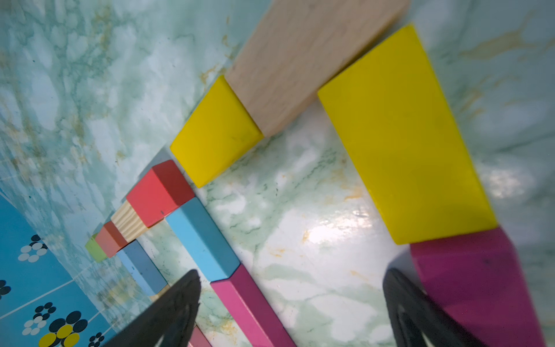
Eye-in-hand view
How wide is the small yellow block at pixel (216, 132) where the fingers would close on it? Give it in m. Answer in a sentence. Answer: Measured across, the small yellow block at pixel (216, 132) comes to 0.029 meters.
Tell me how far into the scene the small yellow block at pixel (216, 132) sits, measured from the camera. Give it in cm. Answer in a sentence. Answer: The small yellow block at pixel (216, 132) has a depth from the camera of 9.0 centimeters.
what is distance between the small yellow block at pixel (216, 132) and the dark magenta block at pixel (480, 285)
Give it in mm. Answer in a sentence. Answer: The small yellow block at pixel (216, 132) and the dark magenta block at pixel (480, 285) are 112 millimeters apart.
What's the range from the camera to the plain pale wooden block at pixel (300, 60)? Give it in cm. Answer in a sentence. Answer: The plain pale wooden block at pixel (300, 60) is at a depth of 6.5 centimeters.
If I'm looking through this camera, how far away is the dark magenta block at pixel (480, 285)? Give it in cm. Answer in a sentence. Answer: From the lens, the dark magenta block at pixel (480, 285) is about 6.2 centimeters away.
